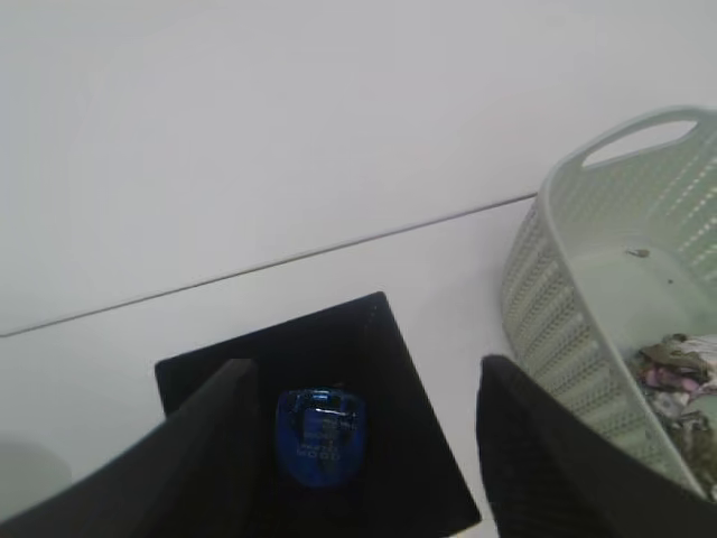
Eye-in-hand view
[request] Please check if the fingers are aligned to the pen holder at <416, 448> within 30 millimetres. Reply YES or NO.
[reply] NO.
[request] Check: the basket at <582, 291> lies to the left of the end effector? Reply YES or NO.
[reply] NO.
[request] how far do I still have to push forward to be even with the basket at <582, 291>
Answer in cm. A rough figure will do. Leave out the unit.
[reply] 8
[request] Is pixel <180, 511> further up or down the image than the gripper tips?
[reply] Down.
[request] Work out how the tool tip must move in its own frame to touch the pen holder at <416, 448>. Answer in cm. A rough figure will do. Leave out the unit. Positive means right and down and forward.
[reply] 1, 4, 3
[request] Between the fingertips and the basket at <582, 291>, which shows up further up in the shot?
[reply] The basket at <582, 291>.
